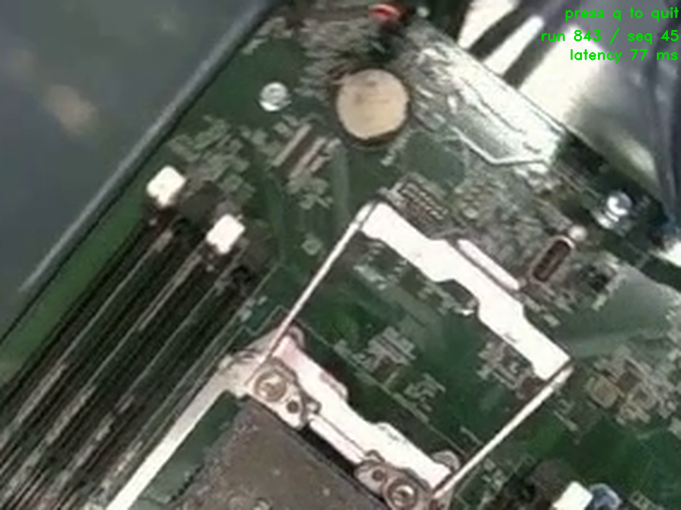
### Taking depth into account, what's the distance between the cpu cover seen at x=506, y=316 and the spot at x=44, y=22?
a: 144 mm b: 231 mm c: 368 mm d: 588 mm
a

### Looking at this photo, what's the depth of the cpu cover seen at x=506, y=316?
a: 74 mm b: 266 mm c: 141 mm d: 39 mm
b

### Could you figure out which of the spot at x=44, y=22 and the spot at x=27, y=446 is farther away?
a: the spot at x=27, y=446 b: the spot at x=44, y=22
a

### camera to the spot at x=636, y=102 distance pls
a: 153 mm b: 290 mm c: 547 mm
b

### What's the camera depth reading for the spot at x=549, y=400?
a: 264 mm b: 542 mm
a

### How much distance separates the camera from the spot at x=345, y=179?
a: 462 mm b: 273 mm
b

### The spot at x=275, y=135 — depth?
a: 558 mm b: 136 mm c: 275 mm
c

